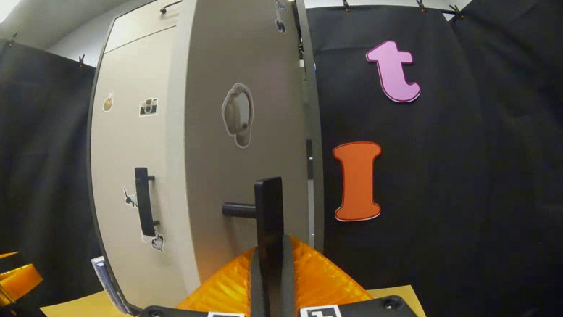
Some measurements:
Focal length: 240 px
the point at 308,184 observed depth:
13.4 inches.
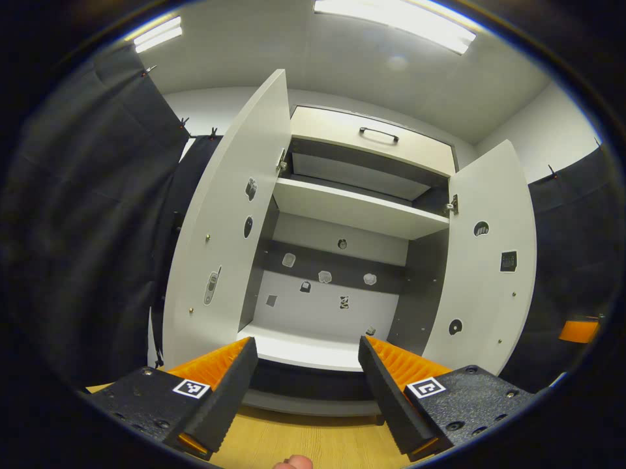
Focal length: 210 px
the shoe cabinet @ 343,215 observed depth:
11.6 inches.
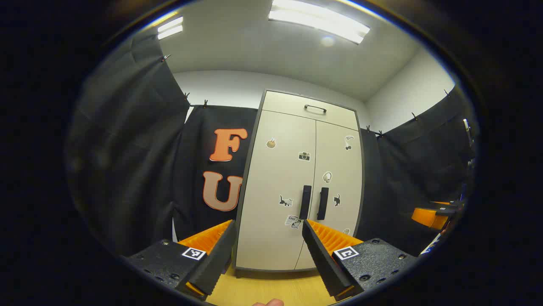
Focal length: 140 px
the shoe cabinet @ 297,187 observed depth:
19.5 inches.
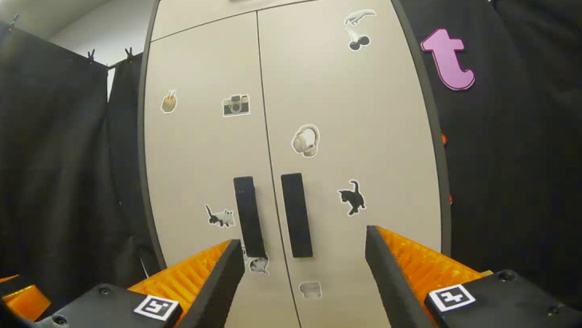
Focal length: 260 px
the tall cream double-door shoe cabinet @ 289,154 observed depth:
15.6 inches.
